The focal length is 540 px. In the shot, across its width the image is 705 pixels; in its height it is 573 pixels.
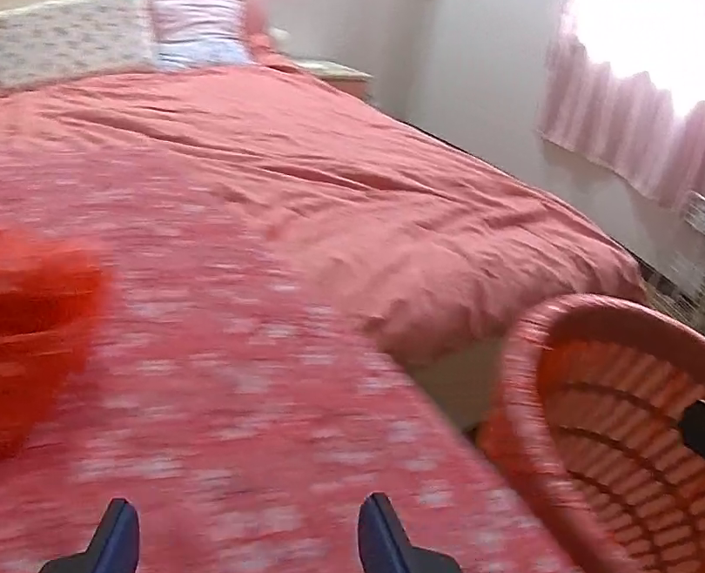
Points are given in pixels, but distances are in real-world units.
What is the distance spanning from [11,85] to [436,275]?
1742 millimetres

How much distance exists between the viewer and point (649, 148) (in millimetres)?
2138

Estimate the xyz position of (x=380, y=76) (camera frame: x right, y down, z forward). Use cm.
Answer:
(21.1, -128.1, 310.6)

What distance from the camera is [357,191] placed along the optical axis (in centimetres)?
113.3

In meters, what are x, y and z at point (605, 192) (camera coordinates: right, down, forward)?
(1.260, -0.501, 2.432)

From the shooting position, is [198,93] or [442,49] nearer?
[198,93]

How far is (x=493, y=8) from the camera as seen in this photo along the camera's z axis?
8.717 ft

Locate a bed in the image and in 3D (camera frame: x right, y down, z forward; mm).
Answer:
(297, 174), at (-117, -252, 1187)

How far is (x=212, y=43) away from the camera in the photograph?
2.12 meters

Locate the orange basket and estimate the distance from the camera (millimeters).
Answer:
[636,470], 436 millimeters

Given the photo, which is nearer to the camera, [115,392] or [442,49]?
[115,392]

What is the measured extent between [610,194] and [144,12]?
2.24 m

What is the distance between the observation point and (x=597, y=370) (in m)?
0.42

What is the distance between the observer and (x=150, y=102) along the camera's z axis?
5.218ft

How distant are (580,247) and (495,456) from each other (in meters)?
0.97

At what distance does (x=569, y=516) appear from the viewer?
219 mm

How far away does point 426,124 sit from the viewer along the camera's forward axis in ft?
10.59

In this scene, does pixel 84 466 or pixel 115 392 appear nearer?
pixel 84 466

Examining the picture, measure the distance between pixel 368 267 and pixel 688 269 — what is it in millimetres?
1972
